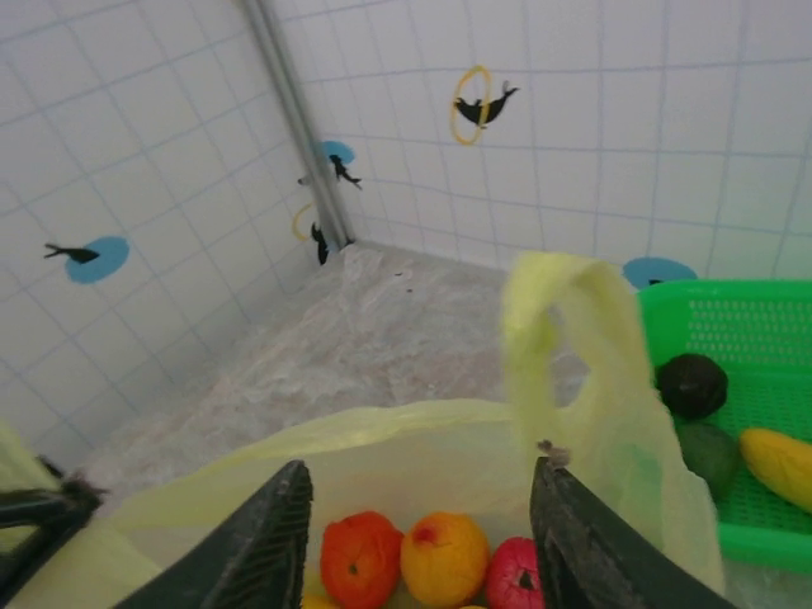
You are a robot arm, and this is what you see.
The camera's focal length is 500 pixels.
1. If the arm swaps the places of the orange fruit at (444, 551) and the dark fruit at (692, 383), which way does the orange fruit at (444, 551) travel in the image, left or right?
right
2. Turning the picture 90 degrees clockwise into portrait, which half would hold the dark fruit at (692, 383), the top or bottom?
bottom
